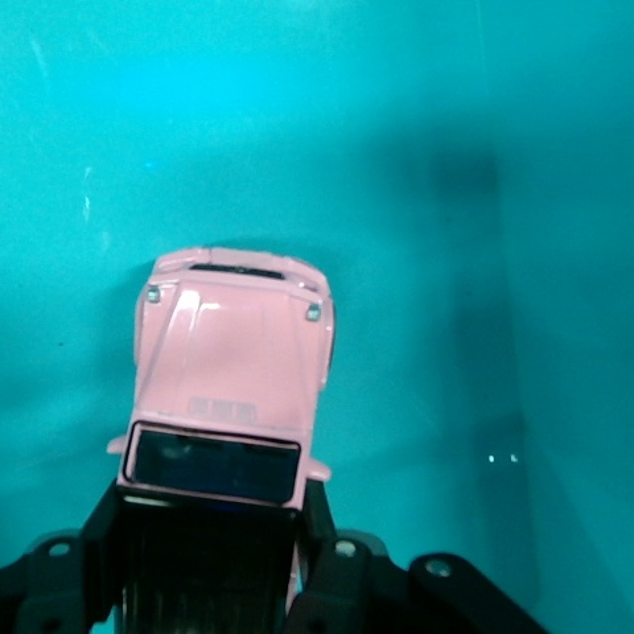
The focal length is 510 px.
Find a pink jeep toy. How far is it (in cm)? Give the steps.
Location: (233, 324)
Edges: (215, 500), (239, 251)
Size in pixels = sqrt((239 - 215)^2 + (500 - 251)^2) = 250 px
Physical size: about 7.4 cm
Depth = focal length * physical size / size in pixels = 510 * 7.4 / 250 = 15.1 cm
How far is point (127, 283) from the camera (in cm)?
16.0
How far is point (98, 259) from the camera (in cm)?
15.7
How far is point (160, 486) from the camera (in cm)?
13.1
